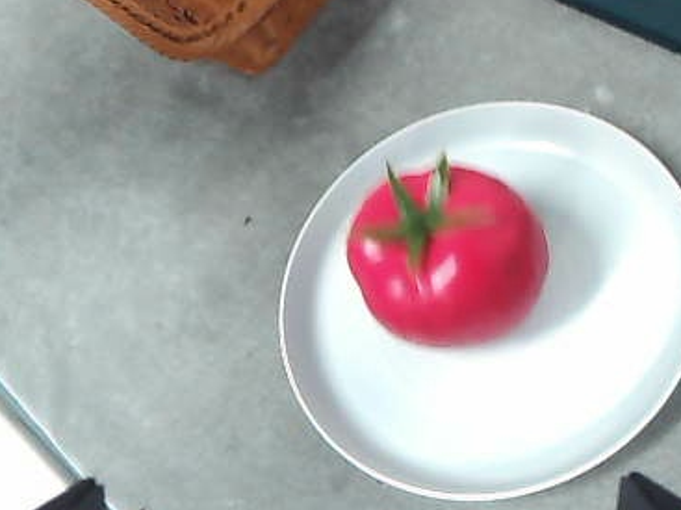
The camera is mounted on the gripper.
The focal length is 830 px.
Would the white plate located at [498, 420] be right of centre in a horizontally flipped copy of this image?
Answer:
no
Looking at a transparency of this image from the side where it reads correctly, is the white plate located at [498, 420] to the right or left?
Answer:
right
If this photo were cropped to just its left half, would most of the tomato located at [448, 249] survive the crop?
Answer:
no
